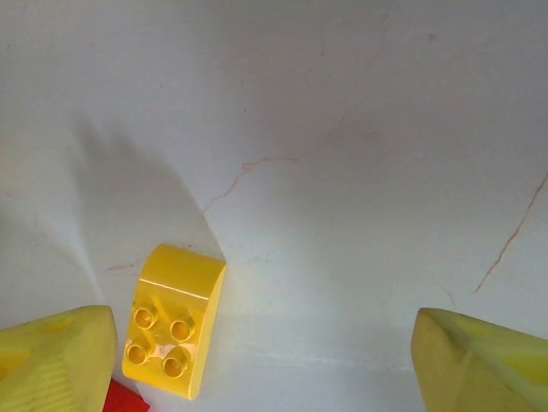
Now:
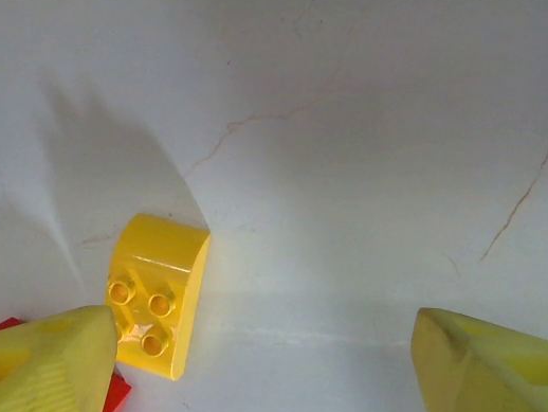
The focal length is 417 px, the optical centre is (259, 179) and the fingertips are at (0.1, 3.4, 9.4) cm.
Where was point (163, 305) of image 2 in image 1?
[183, 330]
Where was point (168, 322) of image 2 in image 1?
[188, 346]
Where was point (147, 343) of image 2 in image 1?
[168, 365]
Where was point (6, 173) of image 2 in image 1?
[38, 204]
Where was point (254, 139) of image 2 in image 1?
[267, 178]
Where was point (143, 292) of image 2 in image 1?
[165, 318]
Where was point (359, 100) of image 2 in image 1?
[363, 145]
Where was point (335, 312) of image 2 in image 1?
[341, 338]
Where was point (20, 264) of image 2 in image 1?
[49, 288]
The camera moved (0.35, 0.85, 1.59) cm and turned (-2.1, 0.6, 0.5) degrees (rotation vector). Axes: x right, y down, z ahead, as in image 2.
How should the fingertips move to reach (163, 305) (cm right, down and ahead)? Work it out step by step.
Match in image 1: (183, 330)
Lens distortion: small
Without the rotation = (183, 330) rotated by (2.1, -0.6, -0.5) degrees = (181, 314)
Disparity in x = 181 - 163 = 18 px
Pixels from centre = 181 - 259 = -78 px
Depth = (focal length * move right - pixels from centre * move ahead) / disparity = (417 * 0.35 - (-78) * 1.59) / 18 = (145.95 - (-124.02)) / 18 = 269.97 / 18 = 15.0 cm
Right of the camera = (x - centre x) * depth / focal length = (163 - 259) * 15.0 / 417 = -3.5 cm
Down from the camera = (y - centre y) * depth / focal length = (305 - 179) * 15.0 / 417 = 4.5 cm
From the fingertips = (right, down, depth) - fingertips = (-3.5, 4.5, 15.0) - (0.1, 3.4, 9.4) = (-3.6, 1.1, 5.6) cm
Is that point where the fingertips would close? no
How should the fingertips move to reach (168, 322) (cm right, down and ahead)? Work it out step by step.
Match in image 1: (188, 346)
Lens distortion: small
Without the rotation = (188, 346) rotated by (2.1, -0.6, -0.5) degrees = (186, 329)
Disparity in x = 186 - 168 = 18 px
Pixels from centre = 186 - 259 = -73 px
Depth = (focal length * move right - pixels from centre * move ahead) / disparity = (417 * 0.35 - (-73) * 1.59) / 18 = (145.95 - (-116.07)) / 18 = 262.02 / 18 = 14.6 cm
Right of the camera = (x - centre x) * depth / focal length = (168 - 259) * 14.6 / 417 = -3.2 cm
Down from the camera = (y - centre y) * depth / focal length = (322 - 179) * 14.6 / 417 = 5.0 cm
From the fingertips = (right, down, depth) - fingertips = (-3.2, 5.0, 14.6) - (0.1, 3.4, 9.4) = (-3.3, 1.6, 5.2) cm
Is that point where the fingertips would close? no
